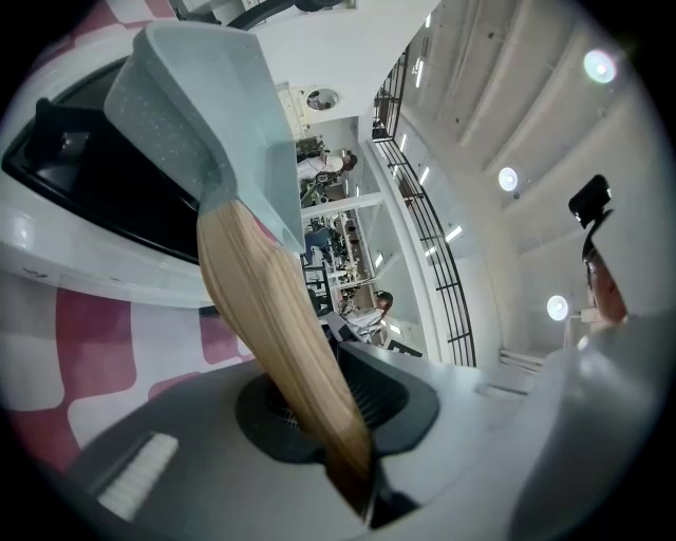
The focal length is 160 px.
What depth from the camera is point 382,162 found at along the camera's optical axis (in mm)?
4050

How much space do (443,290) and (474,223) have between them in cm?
240.9

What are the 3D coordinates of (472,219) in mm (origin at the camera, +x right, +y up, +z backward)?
(4083, 1462, -3764)

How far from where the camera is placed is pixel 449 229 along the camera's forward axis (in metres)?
5.41

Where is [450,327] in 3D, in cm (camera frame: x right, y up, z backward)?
(269.9, -137.7, -313.7)

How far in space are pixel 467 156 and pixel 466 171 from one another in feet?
2.29

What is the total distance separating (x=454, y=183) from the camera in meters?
4.05

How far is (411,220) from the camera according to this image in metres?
3.55

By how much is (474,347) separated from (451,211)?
465.2 cm

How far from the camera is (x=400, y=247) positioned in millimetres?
3564

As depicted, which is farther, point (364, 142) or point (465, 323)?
point (364, 142)

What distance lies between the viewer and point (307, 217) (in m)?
3.96

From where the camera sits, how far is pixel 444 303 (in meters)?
3.25

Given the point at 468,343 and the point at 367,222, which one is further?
the point at 367,222

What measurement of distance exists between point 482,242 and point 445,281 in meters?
2.01

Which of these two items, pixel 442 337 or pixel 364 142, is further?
pixel 364 142

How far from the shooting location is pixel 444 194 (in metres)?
5.12

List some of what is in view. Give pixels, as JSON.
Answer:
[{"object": "pan", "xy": [202, 117]}, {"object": "handle", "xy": [277, 329]}]
